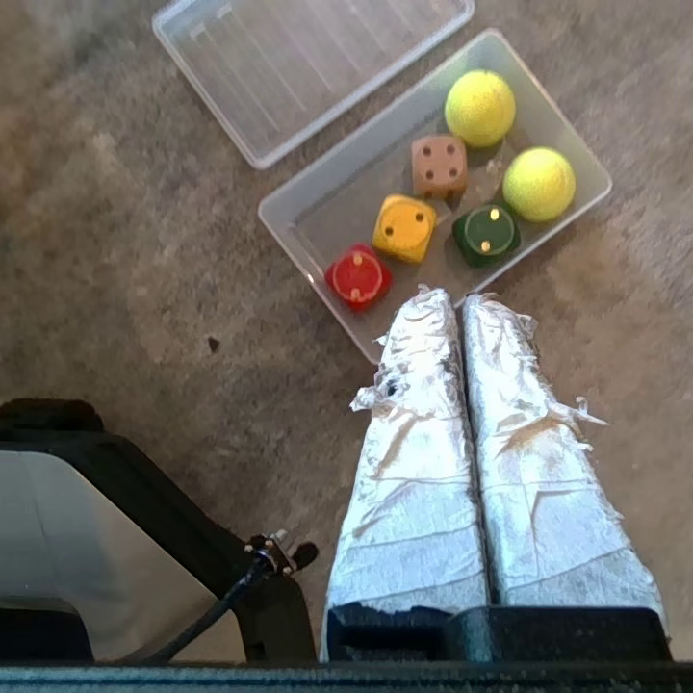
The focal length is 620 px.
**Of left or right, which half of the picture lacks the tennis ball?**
left

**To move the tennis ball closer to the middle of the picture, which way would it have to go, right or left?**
left

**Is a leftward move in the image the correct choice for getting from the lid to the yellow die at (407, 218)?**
no

